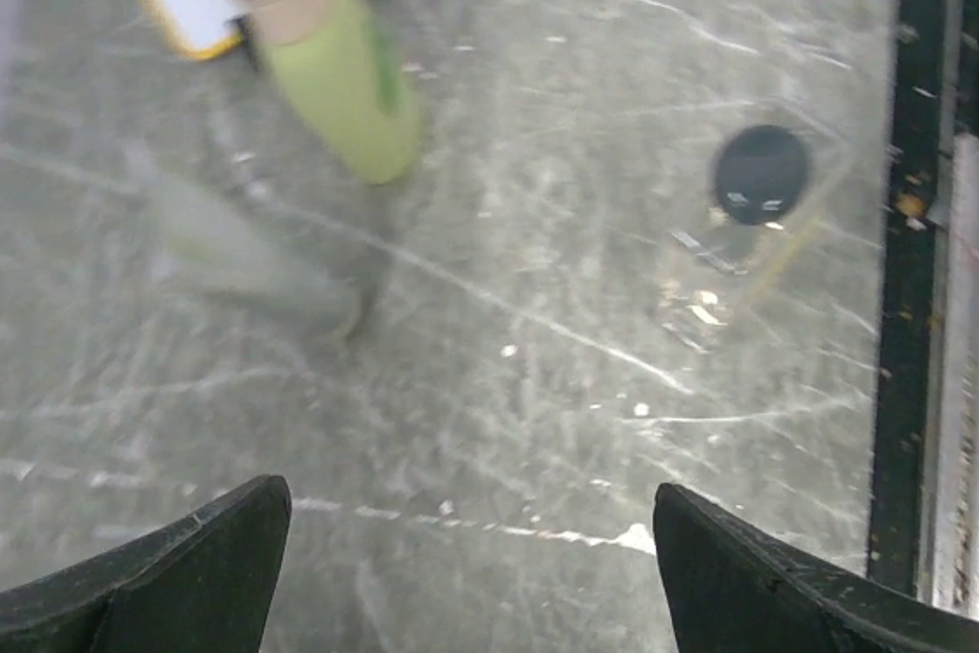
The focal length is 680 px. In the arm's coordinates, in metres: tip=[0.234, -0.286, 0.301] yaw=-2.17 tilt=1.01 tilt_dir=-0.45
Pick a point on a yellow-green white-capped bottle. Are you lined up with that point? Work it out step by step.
Yellow-green white-capped bottle: at (325, 49)
Spot straight below the gripper: (596, 497)
Offset right in the picture ≈ -0.130 m
Offset up in the picture ≈ 0.242 m
Picture right, in the arm's axes = (cos(yaw), sin(yaw)) = (cos(-2.17), sin(-2.17)) = (-0.564, -0.826)
Picture up, in the arm's axes = (-sin(yaw), cos(yaw)) = (0.826, -0.564)
Move = offset right * picture right + offset up * picture up = -0.130 * (-0.564, -0.826) + 0.242 * (0.826, -0.564) = (0.273, -0.029) m
Goal = tip + move = (0.234, -0.286) + (0.273, -0.029) = (0.507, -0.315) m
Length of the move = sqrt(0.273^2 + (-0.029)^2) = 0.275 m
Lined up (within 0.02 m)? 0.275 >= 0.02, so no
